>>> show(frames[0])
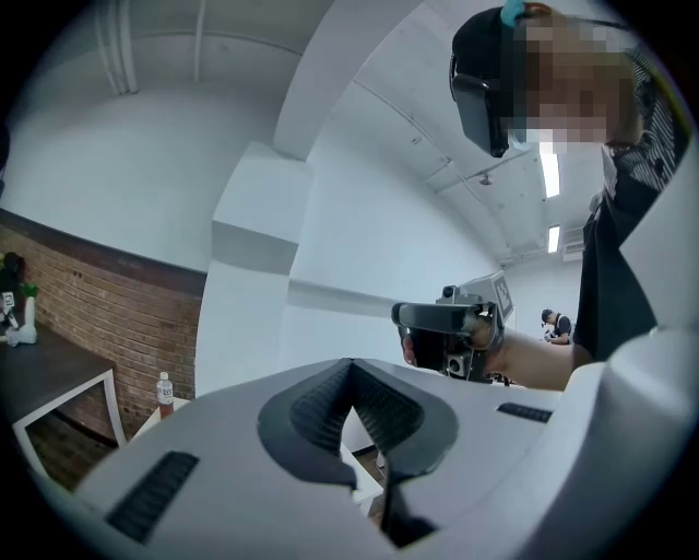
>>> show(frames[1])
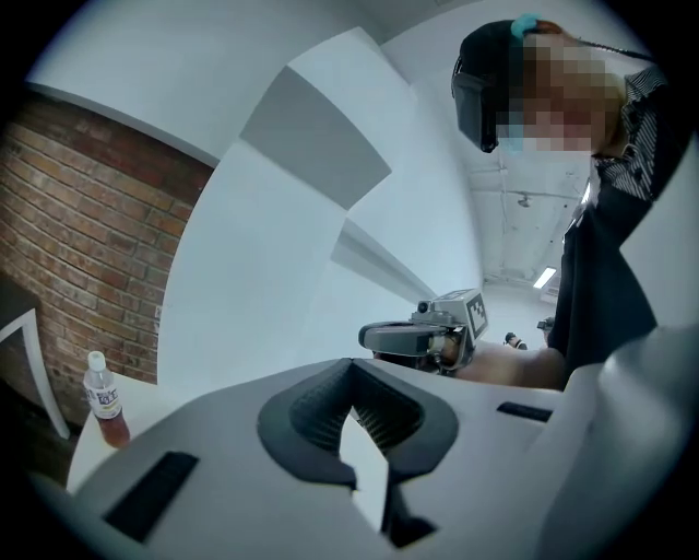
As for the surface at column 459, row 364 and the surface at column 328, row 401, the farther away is the surface at column 459, row 364.
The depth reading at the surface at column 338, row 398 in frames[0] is 8.6 cm.
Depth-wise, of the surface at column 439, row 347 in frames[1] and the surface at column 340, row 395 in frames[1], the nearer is the surface at column 340, row 395 in frames[1].
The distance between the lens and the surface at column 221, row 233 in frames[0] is 59.7 cm.
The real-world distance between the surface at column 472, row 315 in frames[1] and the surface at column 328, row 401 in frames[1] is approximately 23.7 cm.
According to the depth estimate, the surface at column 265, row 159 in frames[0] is 65.9 cm from the camera.
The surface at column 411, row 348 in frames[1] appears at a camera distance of 18.8 cm.
